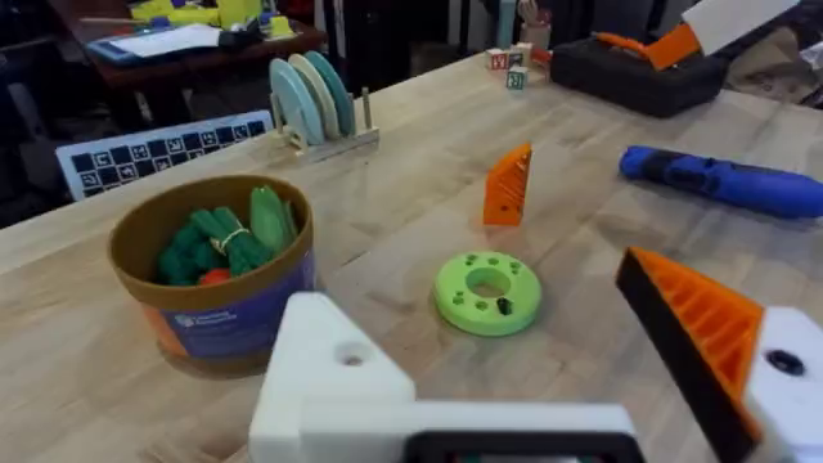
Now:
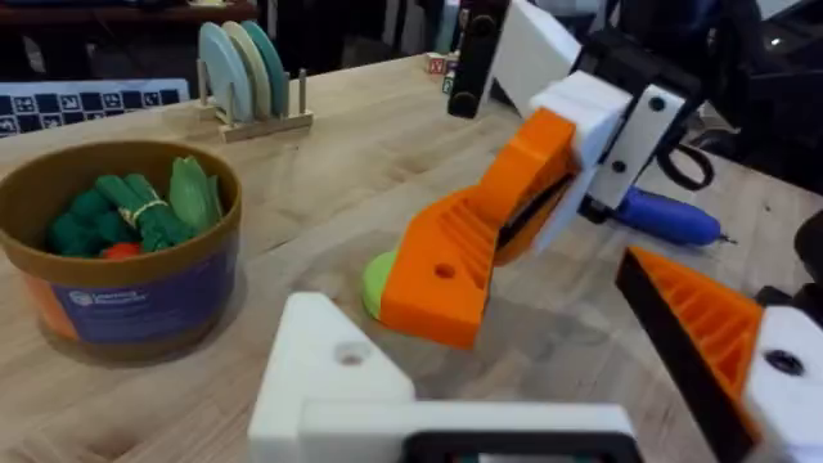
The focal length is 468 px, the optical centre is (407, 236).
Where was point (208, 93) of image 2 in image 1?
[283, 122]
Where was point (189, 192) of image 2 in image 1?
[267, 218]
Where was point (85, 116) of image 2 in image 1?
[188, 155]
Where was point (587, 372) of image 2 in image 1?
hidden
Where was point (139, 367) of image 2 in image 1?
[239, 378]
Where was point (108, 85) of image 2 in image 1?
[204, 125]
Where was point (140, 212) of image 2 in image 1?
[227, 241]
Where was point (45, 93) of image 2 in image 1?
[155, 139]
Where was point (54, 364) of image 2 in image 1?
[171, 378]
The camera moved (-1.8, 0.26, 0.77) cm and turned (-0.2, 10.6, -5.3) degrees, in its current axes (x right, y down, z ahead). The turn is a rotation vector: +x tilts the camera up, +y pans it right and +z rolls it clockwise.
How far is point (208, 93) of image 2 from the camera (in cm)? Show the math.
In image 1: (283, 122)
Lens distortion: small
Corrected for the turn = (283, 122) rotated by (0.2, -10.6, 5.3) degrees = (197, 97)
Shift in x = 197 - 208 = -11 px
Pixels from centre = 197 - 407 = -210 px
Depth = (focal length × move right - pixels from centre × move ahead) / shift = (468 × (-1.8) - (-210) × 0.77) / (-11) = (-842.4 - (-161.7)) / (-11) = -680.7 / (-11) = 61.9 cm
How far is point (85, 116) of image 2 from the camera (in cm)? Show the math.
In image 1: (188, 155)
Lens distortion: small
Corrected for the turn = (188, 155) rotated by (0.2, -10.6, 5.3) degrees = (81, 118)
Shift in x = 81 - 85 = -4 px, too small to triangulate
Estimated depth ≈ 135.0 cm
